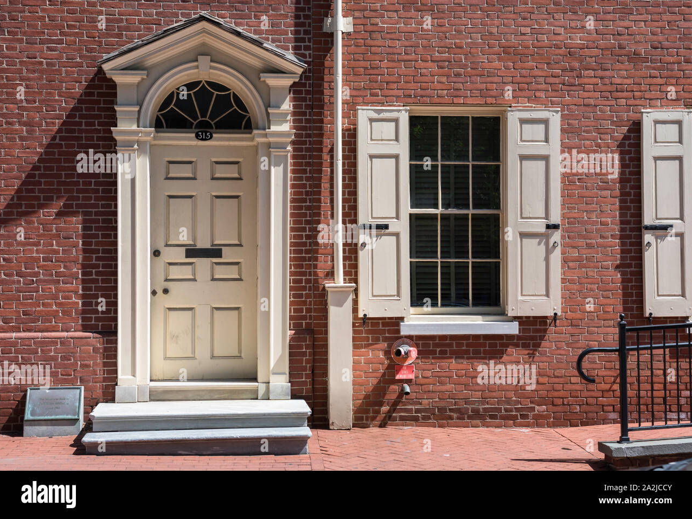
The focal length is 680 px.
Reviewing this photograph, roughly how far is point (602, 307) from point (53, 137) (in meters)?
5.83

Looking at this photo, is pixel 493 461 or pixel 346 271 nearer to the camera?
pixel 493 461

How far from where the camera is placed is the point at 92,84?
266 inches

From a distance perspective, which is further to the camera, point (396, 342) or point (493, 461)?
point (396, 342)

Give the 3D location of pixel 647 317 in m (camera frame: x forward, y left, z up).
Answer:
(7.10, -3.13, -0.60)

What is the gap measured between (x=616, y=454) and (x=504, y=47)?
4141 mm

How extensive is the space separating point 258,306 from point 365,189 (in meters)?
1.59

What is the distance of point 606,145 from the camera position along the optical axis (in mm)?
7158

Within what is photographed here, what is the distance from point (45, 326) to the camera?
263 inches

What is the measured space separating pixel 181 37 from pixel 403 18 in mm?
2241

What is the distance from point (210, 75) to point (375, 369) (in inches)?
133

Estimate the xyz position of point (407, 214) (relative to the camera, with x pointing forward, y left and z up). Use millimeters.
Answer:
(6988, -625, 461)

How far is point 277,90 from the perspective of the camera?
22.3 feet

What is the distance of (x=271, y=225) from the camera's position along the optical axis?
6.74 m

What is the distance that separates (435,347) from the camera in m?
7.00

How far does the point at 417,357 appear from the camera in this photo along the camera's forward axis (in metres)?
6.98

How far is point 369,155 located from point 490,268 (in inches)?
69.3

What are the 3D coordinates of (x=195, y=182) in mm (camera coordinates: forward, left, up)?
(6892, 1519, 777)

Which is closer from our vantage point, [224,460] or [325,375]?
[224,460]

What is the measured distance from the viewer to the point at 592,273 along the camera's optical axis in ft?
23.4

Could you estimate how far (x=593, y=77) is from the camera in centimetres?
717
